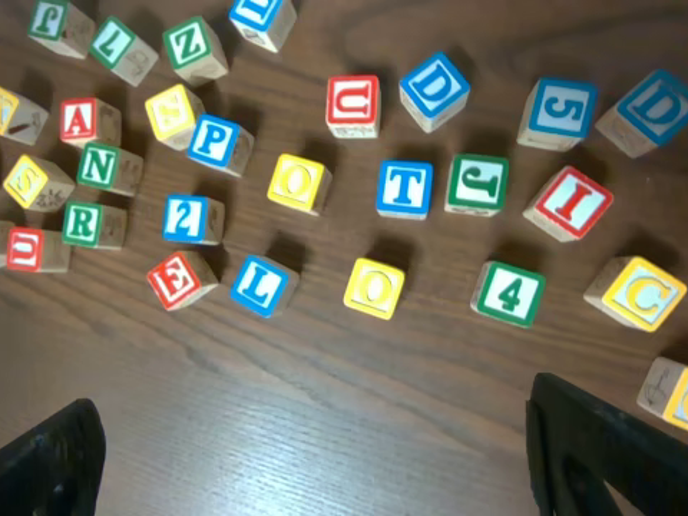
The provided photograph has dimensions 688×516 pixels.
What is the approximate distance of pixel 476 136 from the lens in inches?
11.84

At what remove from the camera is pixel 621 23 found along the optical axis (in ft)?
0.954

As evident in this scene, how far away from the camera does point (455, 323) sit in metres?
0.300

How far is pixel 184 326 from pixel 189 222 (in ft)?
0.261

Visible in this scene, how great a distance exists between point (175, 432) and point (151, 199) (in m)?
0.170

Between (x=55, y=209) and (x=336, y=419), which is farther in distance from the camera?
(x=55, y=209)

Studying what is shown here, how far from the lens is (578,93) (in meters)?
0.264

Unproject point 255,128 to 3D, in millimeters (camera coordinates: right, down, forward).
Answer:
(-62, -91, 322)

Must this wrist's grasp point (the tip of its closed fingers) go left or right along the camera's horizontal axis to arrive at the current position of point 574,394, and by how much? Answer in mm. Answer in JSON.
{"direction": "right", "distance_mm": 50}

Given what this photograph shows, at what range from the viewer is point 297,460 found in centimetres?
31.2

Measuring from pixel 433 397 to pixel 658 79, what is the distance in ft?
0.710

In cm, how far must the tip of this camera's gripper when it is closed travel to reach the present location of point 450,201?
20.2

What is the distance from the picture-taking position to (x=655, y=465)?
6.8 cm

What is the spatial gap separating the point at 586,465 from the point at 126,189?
12.67 inches

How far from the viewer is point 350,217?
31.1 cm

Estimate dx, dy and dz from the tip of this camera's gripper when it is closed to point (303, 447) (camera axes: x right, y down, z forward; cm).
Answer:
(-1.9, 9.3, 21.7)

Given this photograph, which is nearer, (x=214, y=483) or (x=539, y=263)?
(x=539, y=263)

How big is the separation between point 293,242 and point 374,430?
13.4cm

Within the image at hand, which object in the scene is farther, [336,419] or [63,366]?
[63,366]

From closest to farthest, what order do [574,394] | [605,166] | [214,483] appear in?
[574,394] < [605,166] < [214,483]

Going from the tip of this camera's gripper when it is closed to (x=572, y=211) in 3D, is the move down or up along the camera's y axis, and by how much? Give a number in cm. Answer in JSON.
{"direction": "up", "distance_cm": 6.0}

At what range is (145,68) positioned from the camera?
1.088 ft

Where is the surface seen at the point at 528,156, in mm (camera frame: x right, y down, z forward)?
(112, -62, 296)

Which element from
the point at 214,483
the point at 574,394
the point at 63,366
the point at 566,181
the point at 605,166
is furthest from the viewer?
the point at 63,366

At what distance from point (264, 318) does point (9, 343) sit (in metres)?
0.218

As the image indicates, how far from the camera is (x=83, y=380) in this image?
337mm

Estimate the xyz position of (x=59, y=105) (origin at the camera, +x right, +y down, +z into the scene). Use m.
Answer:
(-0.226, -0.122, 0.347)
